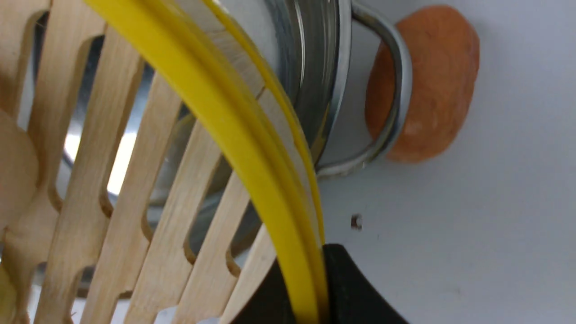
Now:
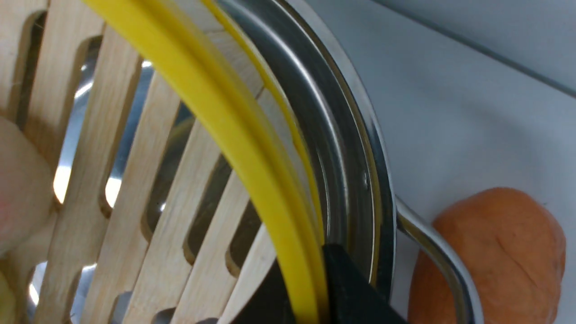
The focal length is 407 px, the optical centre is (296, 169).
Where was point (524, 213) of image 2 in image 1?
[447, 14]
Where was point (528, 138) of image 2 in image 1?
out of view
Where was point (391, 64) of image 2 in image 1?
out of view
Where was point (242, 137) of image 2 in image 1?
moved
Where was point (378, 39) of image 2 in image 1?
out of view
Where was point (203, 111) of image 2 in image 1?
moved
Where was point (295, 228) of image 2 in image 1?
moved
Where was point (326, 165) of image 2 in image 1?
out of view
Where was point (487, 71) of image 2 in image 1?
out of view
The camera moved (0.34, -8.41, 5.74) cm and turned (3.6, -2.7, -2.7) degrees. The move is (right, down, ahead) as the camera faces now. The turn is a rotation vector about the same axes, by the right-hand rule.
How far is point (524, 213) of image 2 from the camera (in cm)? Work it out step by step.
Same point in image 1: (447, 14)
Lens distortion: small
With the camera's turn undone = (447, 14) rotated by (-3.6, 2.7, 2.7) degrees = (472, 48)
Disparity in y = 48 - 213 = -165 px
Pixels from centre = 48 - 169 = -121 px
Depth = (focal length × move down - pixels from centre × move ahead) / disparity = (407 × (-8.41) - (-121) × 5.74) / (-165) = (-3422.87 - (-694.54)) / (-165) = -2728.33 / (-165) = 16.5 cm
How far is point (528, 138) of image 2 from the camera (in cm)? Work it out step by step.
Same point in image 1: out of view, so can't triangulate
Estimated depth ≈ 20.8 cm
